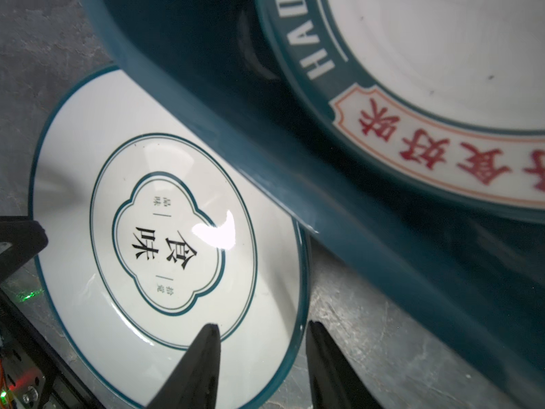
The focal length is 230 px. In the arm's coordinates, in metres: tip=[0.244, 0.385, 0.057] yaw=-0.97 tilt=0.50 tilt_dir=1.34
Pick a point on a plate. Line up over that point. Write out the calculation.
Plate: pixel (174, 250)
Spot straight below the gripper: (276, 300)
Error right in the picture ≈ -0.068 m
Error up in the picture ≈ 0.018 m
Picture right, in the arm's axes = (cos(yaw), sin(yaw)) = (cos(-0.97), sin(-0.97)) = (0.565, -0.825)
Picture up, in the arm's axes = (-sin(yaw), cos(yaw)) = (0.825, 0.565)
Move = error right · picture right + error up · picture up = -0.068 · (0.565, -0.825) + 0.018 · (0.825, 0.565) = (-0.024, 0.066) m
Target = tip + move = (0.244, 0.385) + (-0.024, 0.066) = (0.220, 0.451) m
Distance to move = √((-0.024)² + 0.066²) = 0.070 m
Lined up before the move (within 0.02 m)? 0.070 ≥ 0.02, so no
